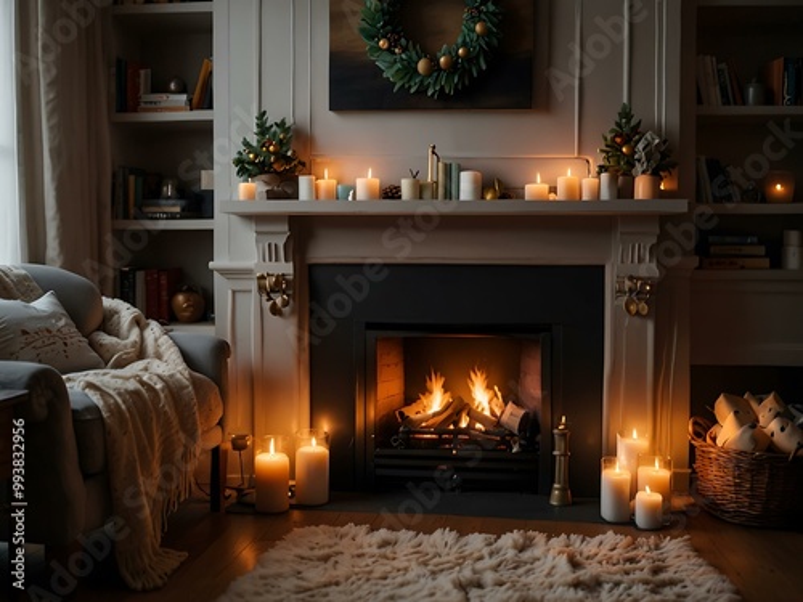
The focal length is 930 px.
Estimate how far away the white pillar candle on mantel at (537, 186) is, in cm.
331.6
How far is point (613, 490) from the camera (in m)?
3.158
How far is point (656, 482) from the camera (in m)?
3.178
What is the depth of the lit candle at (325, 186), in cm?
341.6
